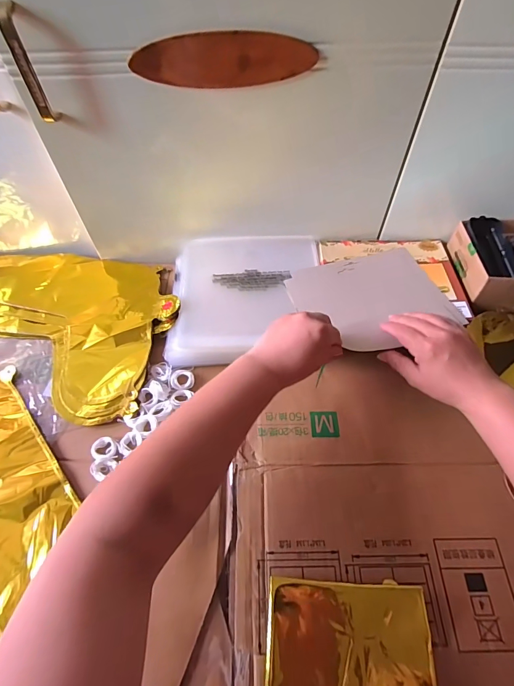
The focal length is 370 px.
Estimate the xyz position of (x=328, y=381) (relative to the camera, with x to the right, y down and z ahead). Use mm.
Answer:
(94, 51, 482)

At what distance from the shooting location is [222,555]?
378mm

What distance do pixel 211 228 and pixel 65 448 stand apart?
1.447 feet

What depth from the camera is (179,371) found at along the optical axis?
0.483 meters

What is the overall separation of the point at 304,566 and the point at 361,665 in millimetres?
88

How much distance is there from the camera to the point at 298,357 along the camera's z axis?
1.223 ft

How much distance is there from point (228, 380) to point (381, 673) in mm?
289

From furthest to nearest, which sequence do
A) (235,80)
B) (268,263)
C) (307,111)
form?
1. (307,111)
2. (268,263)
3. (235,80)

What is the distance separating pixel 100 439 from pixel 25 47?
1.372ft

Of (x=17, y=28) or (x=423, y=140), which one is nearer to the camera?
(x=17, y=28)

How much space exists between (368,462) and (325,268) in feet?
0.944

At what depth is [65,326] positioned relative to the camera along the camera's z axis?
0.531 m

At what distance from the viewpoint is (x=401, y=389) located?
1.518ft

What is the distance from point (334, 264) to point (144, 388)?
333 millimetres

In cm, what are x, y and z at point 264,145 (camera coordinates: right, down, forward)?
(1.4, -35.7, 66.3)

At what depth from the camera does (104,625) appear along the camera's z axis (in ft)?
0.676

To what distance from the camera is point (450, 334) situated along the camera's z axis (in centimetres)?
40.2

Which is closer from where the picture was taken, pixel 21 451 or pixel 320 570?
pixel 320 570

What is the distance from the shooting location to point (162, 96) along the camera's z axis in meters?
0.573

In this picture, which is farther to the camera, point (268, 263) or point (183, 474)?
point (268, 263)

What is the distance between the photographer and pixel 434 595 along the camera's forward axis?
35.9 cm

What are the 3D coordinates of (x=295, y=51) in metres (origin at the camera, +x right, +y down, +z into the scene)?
(0.040, -0.304, 0.381)

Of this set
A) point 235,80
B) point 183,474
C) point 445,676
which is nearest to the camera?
point 183,474
